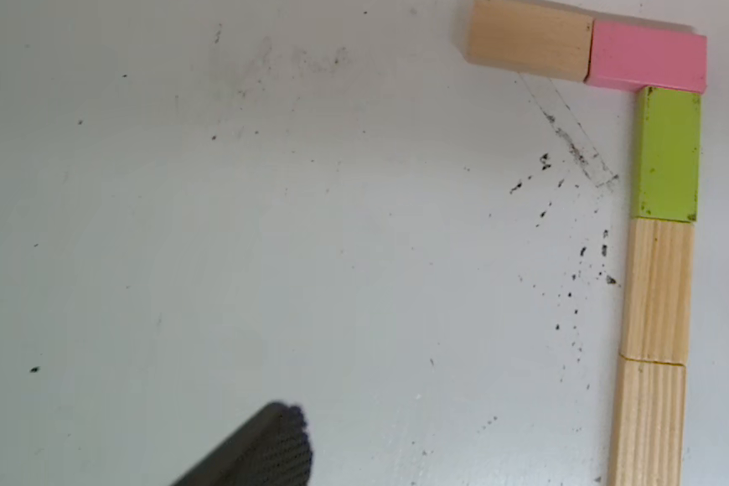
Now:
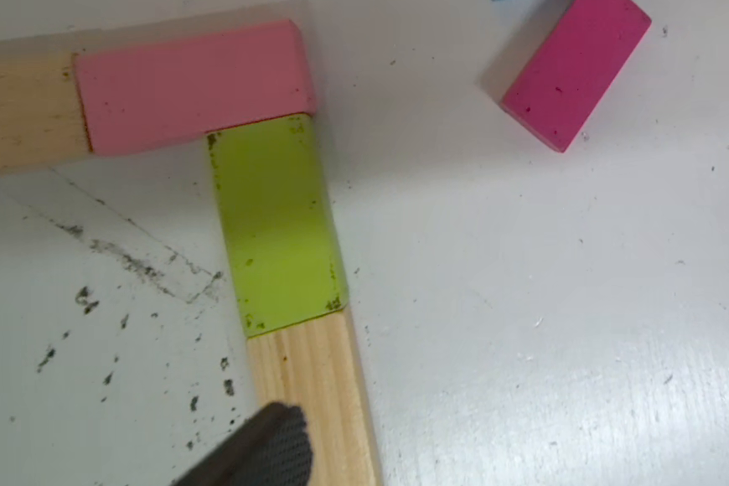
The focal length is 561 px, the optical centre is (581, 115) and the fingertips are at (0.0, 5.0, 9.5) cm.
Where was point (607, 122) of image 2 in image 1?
out of view
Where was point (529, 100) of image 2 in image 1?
out of view
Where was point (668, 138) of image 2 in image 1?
out of view
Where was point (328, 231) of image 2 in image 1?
[697, 170]
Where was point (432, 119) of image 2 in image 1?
out of view
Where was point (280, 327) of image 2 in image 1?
[658, 218]
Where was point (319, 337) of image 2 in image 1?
[677, 234]
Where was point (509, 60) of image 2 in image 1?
out of view
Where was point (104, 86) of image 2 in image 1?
[604, 40]
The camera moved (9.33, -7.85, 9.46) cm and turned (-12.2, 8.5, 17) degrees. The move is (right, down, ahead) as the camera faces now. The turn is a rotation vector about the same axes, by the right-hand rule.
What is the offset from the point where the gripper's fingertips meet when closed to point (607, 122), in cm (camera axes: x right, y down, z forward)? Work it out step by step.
Same point in image 1: out of view, so can't triangulate
Depth by eye ≈ 22.0 cm
Right of the camera = (x - centre x) * depth / focal length = (607 - 581) * 22.0 / 561 = 1.0 cm
Down from the camera = (y - centre y) * depth / focal length = (122 - 115) * 22.0 / 561 = 0.3 cm
Offset = (right, down, depth) - fingertips = (1.0, 0.3, 22.0) - (0.0, 5.0, 9.5) = (1.0, -4.7, 12.5) cm
Between the fingers? no
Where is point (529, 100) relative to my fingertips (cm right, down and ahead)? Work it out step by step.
Same point in image 1: out of view, so can't triangulate
Depth by eye ≈ 19.8 cm
Right of the camera = (x - centre x) * depth / focal length = (529 - 581) * 19.8 / 561 = -1.8 cm
Down from the camera = (y - centre y) * depth / focal length = (100 - 115) * 19.8 / 561 = -0.5 cm
Offset = (right, down, depth) - fingertips = (-1.8, -0.5, 19.8) - (0.0, 5.0, 9.5) = (-1.8, -5.5, 10.3) cm
Between the fingers? no
